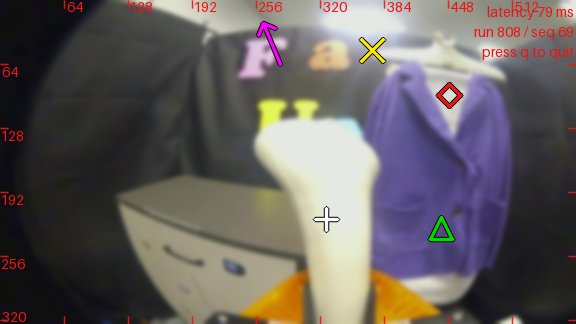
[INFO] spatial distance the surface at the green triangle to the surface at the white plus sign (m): 0.364
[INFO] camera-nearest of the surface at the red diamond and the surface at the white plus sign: surface at the white plus sign
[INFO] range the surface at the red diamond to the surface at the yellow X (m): 0.776
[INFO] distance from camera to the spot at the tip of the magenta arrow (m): 2.194
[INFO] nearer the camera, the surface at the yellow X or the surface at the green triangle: surface at the green triangle
